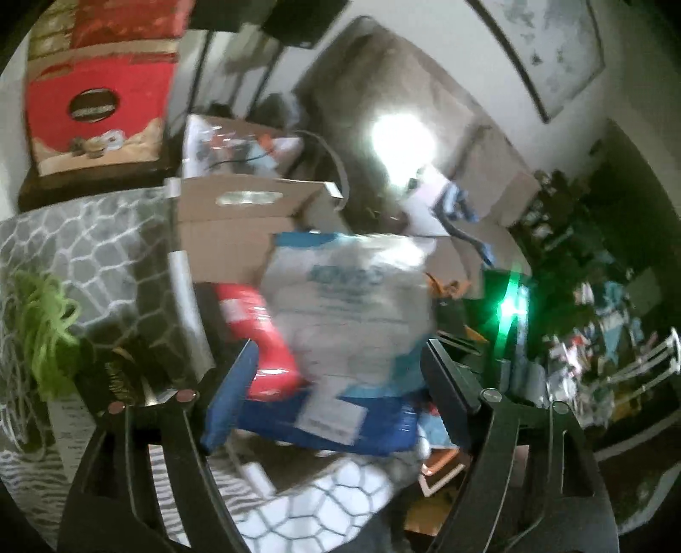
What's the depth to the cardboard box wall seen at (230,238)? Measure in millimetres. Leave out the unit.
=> 254
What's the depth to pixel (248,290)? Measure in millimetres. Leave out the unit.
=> 184
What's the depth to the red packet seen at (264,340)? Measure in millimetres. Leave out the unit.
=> 166
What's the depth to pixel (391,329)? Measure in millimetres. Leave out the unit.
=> 198
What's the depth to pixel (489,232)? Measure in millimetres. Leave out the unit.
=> 1383
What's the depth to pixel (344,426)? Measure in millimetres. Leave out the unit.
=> 148
